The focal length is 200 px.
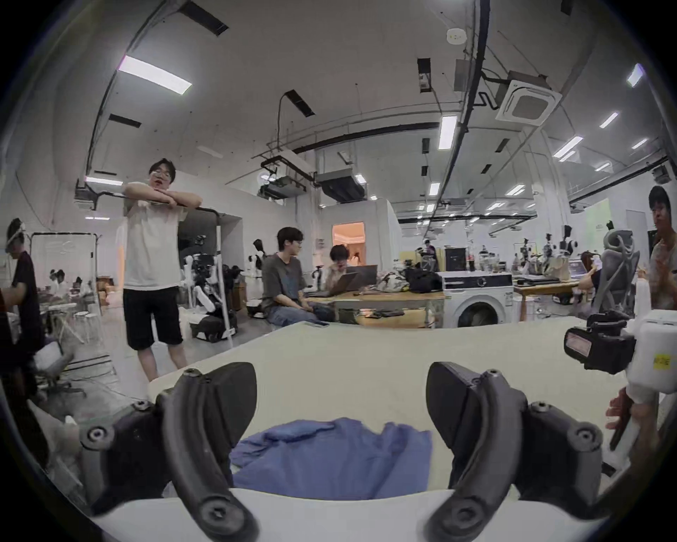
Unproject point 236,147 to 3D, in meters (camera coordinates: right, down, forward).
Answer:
(-3.563, -4.303, 5.521)

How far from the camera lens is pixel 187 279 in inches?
90.59

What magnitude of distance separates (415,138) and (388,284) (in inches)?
253.75

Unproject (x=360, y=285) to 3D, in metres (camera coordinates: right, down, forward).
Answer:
(0.183, 0.119, 1.712)

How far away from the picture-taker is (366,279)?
1.719 meters

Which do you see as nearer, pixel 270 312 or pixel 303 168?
pixel 270 312

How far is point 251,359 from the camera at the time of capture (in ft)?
2.482

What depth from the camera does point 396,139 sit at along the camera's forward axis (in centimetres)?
568.1

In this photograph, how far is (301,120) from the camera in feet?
15.325

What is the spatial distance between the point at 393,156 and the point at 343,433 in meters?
8.226

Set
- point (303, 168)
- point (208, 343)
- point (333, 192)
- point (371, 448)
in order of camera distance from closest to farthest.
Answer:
point (371, 448)
point (208, 343)
point (303, 168)
point (333, 192)

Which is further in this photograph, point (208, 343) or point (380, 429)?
point (208, 343)

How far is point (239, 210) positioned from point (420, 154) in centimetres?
662.0

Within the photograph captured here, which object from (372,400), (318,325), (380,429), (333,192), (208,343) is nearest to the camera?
(380,429)

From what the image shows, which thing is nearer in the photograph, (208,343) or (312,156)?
(208,343)

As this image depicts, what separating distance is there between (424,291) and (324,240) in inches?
222.29

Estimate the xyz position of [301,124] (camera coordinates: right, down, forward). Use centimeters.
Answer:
(-111.2, -435.6, 486.4)

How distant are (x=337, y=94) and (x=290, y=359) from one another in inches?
219.34

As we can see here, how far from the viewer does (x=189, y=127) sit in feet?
12.656

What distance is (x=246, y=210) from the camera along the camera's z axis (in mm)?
4813

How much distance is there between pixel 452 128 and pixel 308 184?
15.518 ft

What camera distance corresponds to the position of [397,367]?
0.689 meters

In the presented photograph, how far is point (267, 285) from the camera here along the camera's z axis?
168.9 cm
